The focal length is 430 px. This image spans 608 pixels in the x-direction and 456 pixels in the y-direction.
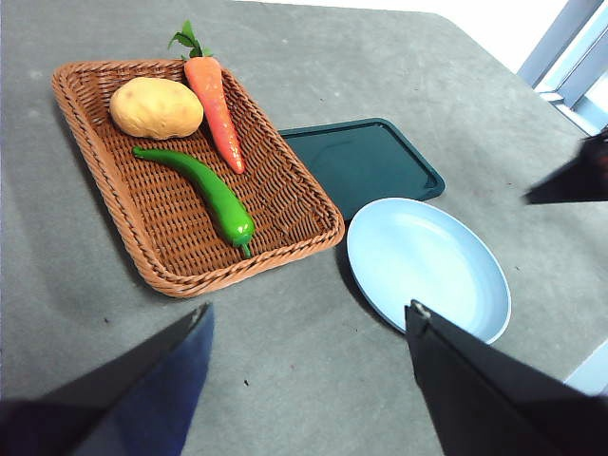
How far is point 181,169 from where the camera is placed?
0.443 metres

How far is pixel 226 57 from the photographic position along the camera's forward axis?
26.00 inches

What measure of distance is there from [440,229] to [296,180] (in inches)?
8.42

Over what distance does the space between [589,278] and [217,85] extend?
558 millimetres

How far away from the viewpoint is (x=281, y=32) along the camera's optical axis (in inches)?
30.36

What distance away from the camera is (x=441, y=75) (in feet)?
2.888

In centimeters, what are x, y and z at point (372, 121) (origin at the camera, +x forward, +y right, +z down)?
(66.8, 9.6, -16.7)

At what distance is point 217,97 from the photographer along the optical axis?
0.481 m

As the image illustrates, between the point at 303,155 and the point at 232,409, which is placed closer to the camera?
the point at 232,409

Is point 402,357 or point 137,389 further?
point 402,357

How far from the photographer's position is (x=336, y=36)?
837mm

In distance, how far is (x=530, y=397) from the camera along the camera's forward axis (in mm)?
77

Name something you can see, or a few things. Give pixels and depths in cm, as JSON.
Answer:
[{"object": "pepper", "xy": [200, 184], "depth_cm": 42.7}, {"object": "carrot", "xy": [218, 107], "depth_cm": 48.0}, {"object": "blue plate", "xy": [479, 275], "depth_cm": 52.4}, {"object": "potato", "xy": [156, 107], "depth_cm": 44.3}, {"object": "dark green tray", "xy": [361, 166], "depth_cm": 59.0}, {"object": "basket", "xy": [142, 265], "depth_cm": 32.4}]

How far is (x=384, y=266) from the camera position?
0.486 m

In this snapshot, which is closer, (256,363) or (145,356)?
(145,356)

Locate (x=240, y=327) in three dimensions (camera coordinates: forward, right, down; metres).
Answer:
(0.384, -0.063, 0.088)

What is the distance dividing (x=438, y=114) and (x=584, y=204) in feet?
0.949

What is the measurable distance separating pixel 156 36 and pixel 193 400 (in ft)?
2.112
